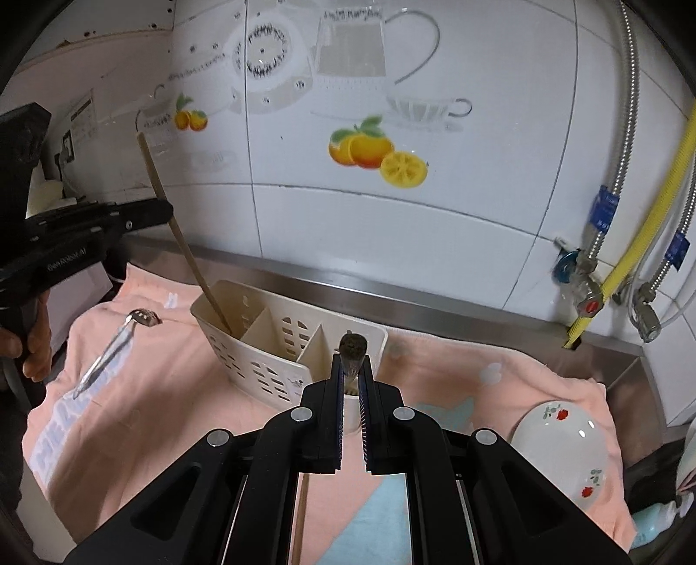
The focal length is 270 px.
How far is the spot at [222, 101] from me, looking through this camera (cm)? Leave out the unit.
22.3
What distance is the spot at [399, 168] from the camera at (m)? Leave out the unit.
0.235
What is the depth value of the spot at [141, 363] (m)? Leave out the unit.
0.335
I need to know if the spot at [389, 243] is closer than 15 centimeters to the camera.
No.
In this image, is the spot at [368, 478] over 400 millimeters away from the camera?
No.
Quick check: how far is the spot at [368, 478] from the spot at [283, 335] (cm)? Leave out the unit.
19.5
